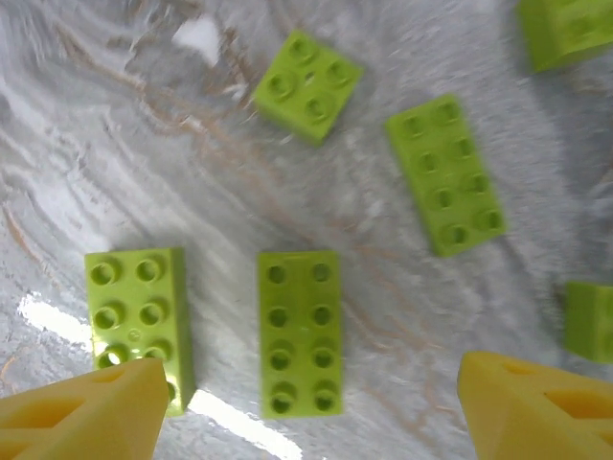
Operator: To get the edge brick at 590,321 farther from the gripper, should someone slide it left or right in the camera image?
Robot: right
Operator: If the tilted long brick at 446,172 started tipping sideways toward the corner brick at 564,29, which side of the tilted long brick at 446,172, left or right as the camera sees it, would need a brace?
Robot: right
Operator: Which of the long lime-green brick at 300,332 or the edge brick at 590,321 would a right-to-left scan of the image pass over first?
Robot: the edge brick
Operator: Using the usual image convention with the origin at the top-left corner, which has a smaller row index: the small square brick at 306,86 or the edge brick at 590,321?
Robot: the small square brick
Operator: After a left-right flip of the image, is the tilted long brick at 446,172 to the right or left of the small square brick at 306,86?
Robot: left
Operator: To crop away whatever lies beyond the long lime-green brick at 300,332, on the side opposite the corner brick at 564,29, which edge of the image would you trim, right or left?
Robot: left
